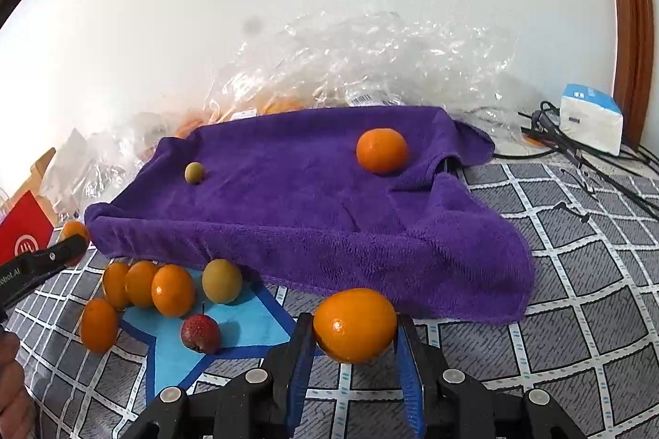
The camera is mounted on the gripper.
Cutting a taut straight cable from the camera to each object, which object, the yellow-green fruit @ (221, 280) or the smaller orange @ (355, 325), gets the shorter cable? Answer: the smaller orange
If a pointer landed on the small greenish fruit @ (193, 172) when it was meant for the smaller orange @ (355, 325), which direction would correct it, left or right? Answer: right
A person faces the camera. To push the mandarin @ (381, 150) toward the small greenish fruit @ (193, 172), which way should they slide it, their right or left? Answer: right
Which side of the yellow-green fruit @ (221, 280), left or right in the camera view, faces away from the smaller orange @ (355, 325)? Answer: left
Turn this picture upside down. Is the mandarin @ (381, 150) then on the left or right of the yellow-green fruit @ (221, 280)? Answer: left
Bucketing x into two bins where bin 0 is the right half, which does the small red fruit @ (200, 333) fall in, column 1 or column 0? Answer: column 1
